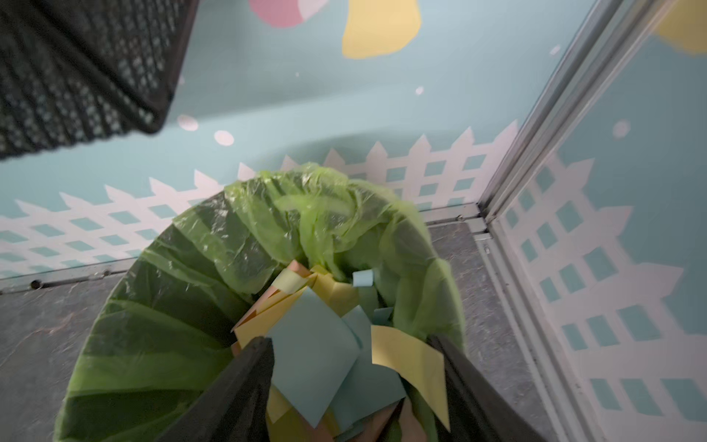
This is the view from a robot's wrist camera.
Operator: gripper close to the pale green sticky note seen at x=371, y=387: should it move right or left to back off?
A: right B: left
Robot: B: left
Operator: The gripper should steer clear of the pale green sticky note seen at x=371, y=387. Does that mean moving down or up in the image?
A: down B: up
Robot: B: up
Operator: Advancing 4 centimetres: do the gripper fingertips stop short of the pale green sticky note seen at x=371, y=387?
A: Yes B: No
Robot: A: Yes
Operator: Is the used sticky note seen at x=315, y=346 within a 7 centimetres straight-line reach from the fingertips of the gripper?
A: Yes B: No
Robot: B: No
